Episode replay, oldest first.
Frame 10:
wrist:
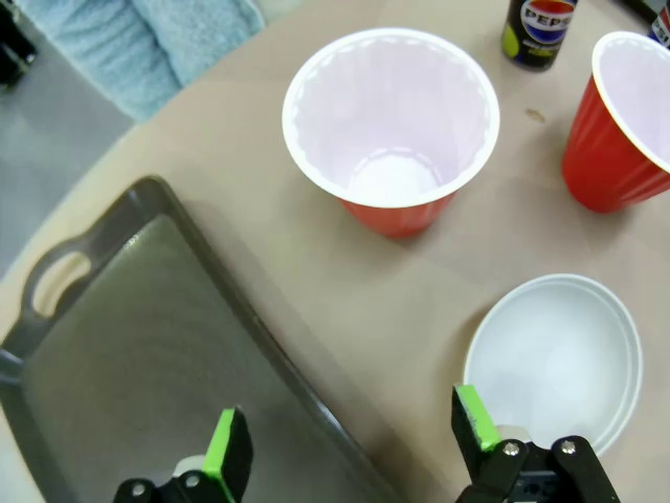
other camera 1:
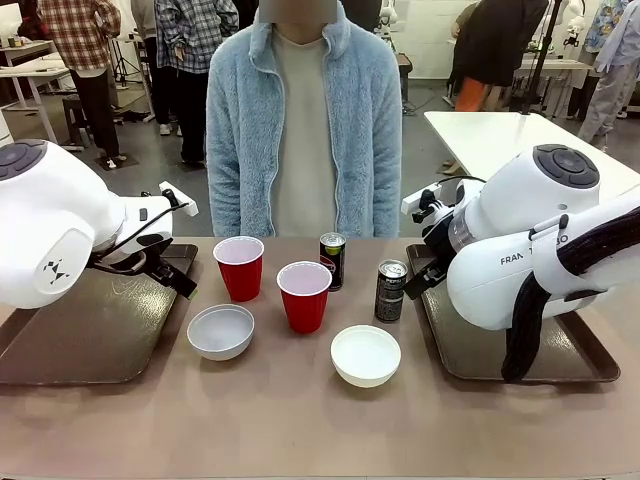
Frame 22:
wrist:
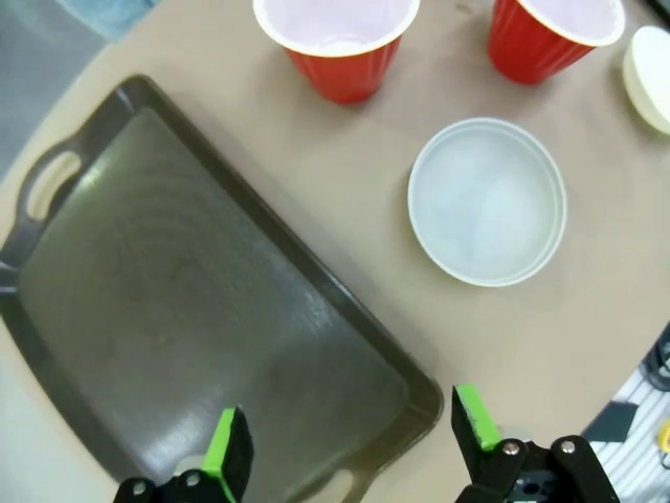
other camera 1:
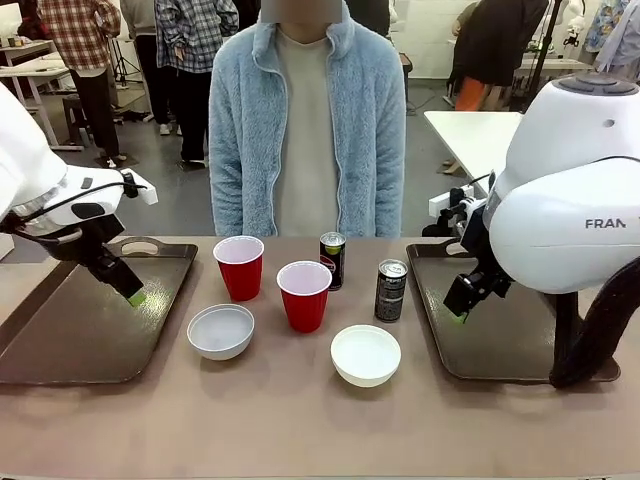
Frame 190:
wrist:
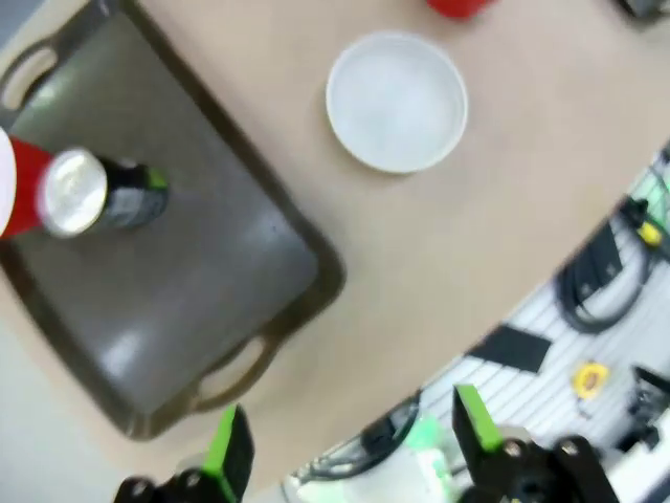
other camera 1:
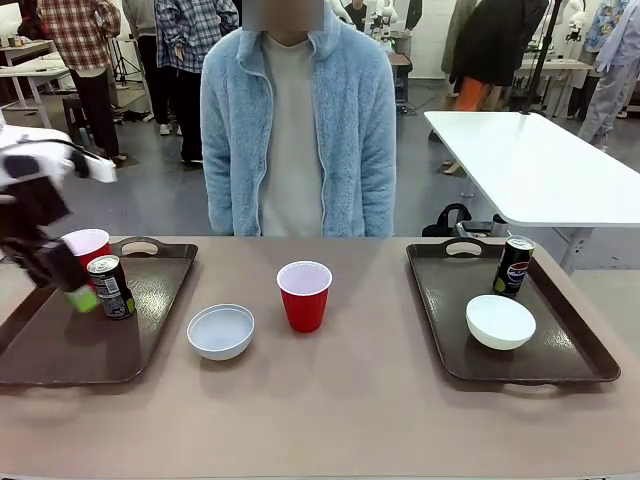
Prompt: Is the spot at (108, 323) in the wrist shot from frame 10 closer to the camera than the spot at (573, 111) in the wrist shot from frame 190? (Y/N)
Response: Y

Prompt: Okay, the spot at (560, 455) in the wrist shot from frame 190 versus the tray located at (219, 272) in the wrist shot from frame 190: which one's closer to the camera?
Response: the spot at (560, 455) in the wrist shot from frame 190

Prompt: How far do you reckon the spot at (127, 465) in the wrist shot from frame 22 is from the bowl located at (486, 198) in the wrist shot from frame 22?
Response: 385 mm

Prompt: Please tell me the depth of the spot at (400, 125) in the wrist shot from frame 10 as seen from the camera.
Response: 236 mm

